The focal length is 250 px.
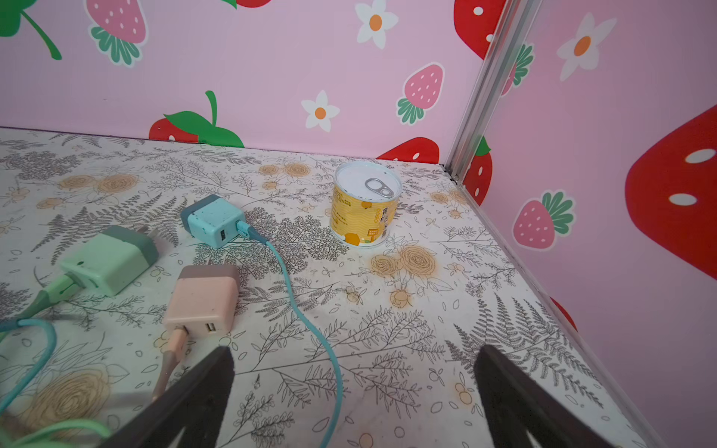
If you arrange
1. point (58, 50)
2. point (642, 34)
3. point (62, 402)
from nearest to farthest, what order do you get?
point (62, 402) < point (642, 34) < point (58, 50)

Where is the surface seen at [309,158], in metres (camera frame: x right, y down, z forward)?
(-0.074, -0.093, 0.419)

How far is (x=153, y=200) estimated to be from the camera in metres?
0.290

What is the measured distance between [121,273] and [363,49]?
396mm

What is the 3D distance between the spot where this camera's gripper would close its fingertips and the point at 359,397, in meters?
0.103

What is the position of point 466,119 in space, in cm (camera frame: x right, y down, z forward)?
(20.5, -16.9, 46.0)

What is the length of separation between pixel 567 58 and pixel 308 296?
39.8cm

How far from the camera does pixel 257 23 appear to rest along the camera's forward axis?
1.166 ft

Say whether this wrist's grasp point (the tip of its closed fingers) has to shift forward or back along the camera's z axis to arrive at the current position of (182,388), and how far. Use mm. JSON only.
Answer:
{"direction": "back", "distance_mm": 22}

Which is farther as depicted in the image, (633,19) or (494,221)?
(494,221)

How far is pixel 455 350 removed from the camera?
0.209 metres

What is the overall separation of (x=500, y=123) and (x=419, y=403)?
0.410m

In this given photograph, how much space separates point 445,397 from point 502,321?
0.317 ft

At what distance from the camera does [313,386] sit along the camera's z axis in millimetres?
175

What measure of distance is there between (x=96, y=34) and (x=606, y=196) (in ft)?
2.148

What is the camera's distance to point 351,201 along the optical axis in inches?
9.75

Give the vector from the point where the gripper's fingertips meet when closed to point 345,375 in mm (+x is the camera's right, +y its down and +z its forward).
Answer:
(-5, 56, 89)

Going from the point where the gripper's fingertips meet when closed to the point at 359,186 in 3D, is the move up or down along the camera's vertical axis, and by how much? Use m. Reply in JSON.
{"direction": "up", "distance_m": 0.081}

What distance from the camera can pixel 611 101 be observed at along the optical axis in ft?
0.848

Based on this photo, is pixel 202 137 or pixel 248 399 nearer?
pixel 248 399

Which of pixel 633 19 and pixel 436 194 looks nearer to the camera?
pixel 633 19

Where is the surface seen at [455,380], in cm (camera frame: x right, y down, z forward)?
(7.7, 11.6, 19.1)

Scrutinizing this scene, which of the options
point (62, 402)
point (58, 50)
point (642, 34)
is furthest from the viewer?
point (58, 50)

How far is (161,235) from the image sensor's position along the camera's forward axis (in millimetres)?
254

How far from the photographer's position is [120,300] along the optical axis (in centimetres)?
20.1

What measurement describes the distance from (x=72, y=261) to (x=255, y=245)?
132 mm

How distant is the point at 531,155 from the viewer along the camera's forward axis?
355mm
